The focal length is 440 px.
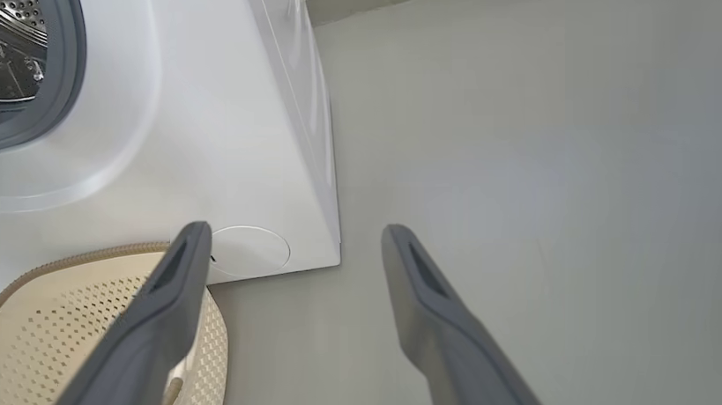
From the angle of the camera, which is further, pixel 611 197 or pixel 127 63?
pixel 611 197

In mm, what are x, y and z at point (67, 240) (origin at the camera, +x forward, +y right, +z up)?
(466, -347, -49)

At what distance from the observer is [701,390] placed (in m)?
0.420

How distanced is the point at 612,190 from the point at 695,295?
140 mm

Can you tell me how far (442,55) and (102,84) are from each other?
0.629 m

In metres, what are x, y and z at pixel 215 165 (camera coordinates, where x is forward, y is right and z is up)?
(0.402, -0.140, 0.035)

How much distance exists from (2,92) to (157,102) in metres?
0.251

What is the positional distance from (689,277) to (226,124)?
1.549 feet

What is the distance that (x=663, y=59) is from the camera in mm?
695

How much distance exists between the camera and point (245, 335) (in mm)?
524

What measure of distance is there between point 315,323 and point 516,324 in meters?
0.212

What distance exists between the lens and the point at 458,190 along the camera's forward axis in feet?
1.992

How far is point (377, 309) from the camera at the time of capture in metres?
0.518

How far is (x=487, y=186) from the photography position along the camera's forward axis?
604mm

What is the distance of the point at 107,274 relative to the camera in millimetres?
495

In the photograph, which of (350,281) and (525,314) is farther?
(350,281)

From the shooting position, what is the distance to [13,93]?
1.378ft

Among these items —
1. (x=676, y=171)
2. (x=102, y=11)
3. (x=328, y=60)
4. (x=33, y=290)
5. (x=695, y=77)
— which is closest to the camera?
(x=102, y=11)

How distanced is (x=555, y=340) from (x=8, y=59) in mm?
696

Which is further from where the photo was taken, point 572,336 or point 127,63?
point 572,336

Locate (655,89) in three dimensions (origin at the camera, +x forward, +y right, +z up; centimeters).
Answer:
(65.8, 40.3, 15.9)

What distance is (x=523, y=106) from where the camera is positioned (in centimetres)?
68.7

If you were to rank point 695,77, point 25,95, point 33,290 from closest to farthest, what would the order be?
point 25,95
point 33,290
point 695,77
